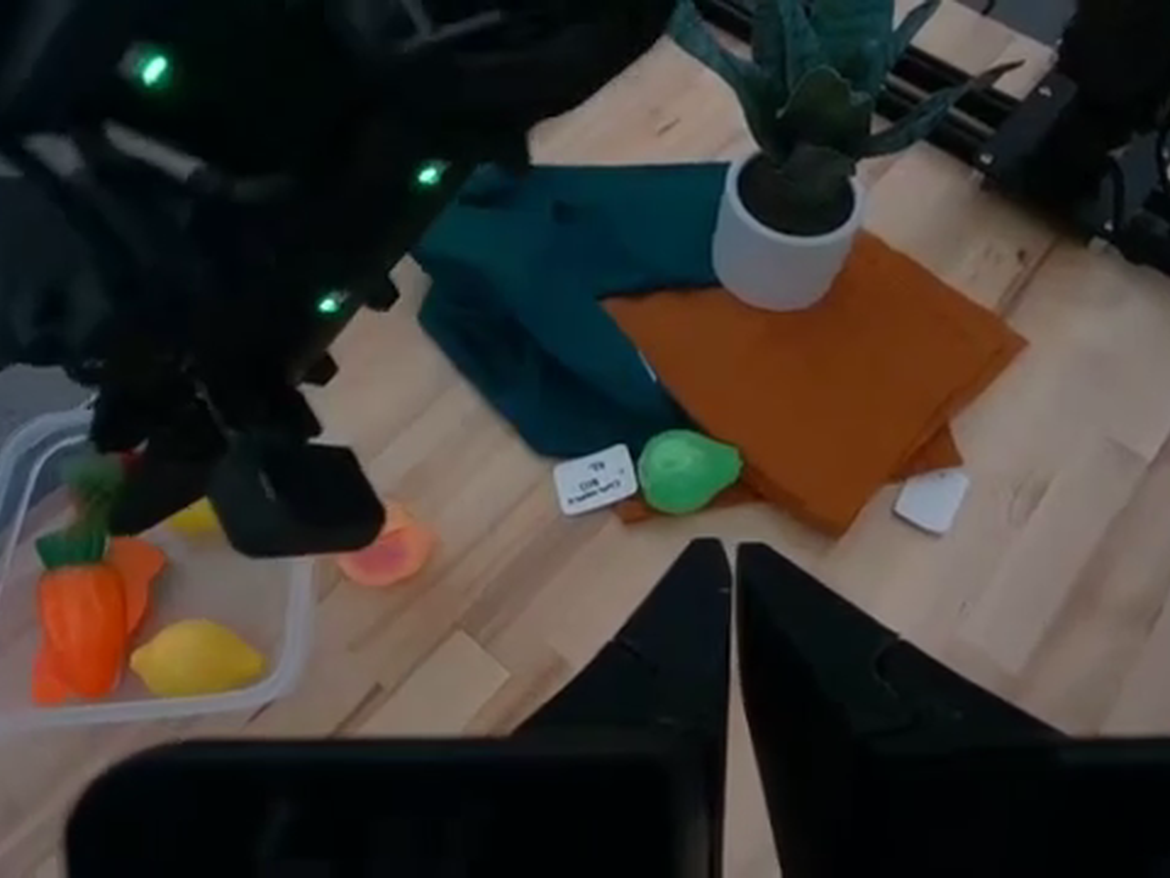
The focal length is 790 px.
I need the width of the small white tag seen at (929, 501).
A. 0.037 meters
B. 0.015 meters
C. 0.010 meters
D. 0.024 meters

A. 0.037 meters

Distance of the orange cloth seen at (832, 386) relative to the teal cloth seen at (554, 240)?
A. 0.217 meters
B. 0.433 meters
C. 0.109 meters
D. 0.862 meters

A. 0.217 meters

